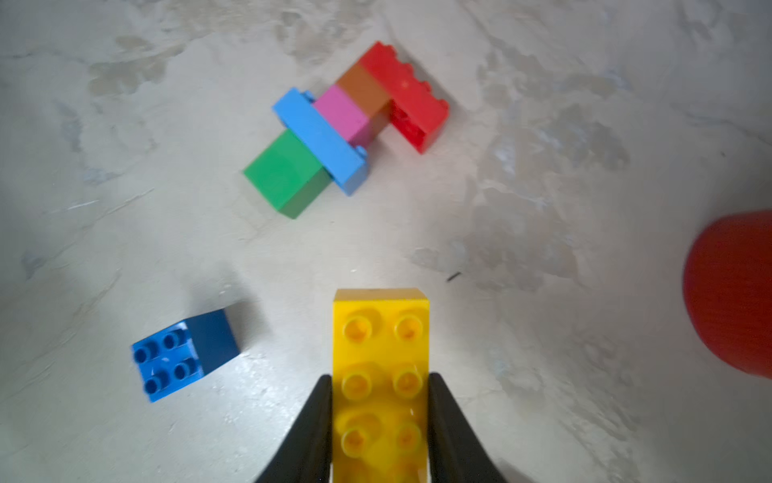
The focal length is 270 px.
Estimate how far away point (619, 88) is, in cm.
20.8
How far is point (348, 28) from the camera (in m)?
0.210
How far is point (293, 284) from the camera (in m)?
0.192
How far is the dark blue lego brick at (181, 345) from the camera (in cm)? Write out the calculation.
True span ≈ 3.2 cm
Edge pixels: (171, 325), (198, 379)
Span in pixels = sqrt((198 - 171)^2 + (379 - 325)^2) = 60 px
Depth = focal length * true span / span in pixels = 270 * 3.2 / 60 = 14.4 cm
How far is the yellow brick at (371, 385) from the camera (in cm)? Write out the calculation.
True span ≈ 3.0 cm
Edge pixels: (333, 385), (426, 386)
Span in pixels = sqrt((426 - 333)^2 + (386 - 385)^2) = 93 px
Depth = focal length * true span / span in pixels = 270 * 3.0 / 93 = 8.7 cm
